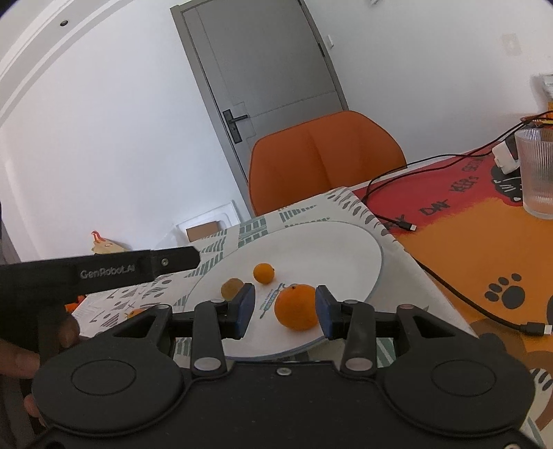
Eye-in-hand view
How much distance separates the camera from pixel x=218, y=197? Roughly is fine.

Relative to the camera, pixel x=218, y=197 sits at a depth of 6 ft.

What distance is pixel x=86, y=137 from the camera at? Roughly is fine.

Pixel x=86, y=137 is at a depth of 5 ft.

What's the z-distance of pixel x=327, y=264 from the camera? Roughly is fine.

Along the camera's viewing axis, pixel x=327, y=264 is 1 ft out.

What's the distance from my viewpoint to pixel x=175, y=104? Roughly is fine.

The estimated depth of pixel x=175, y=104 from the camera is 5 ft.

What's the distance between pixel x=218, y=197 and pixel x=217, y=433? Roughly is fine.

Straight-line distance, pixel x=218, y=197 to pixel x=217, y=433: 6 ft.

Depth of pixel x=177, y=206 from the viewer? Roughly is fine.

The range from the camera to pixel x=177, y=206 is 6 ft.

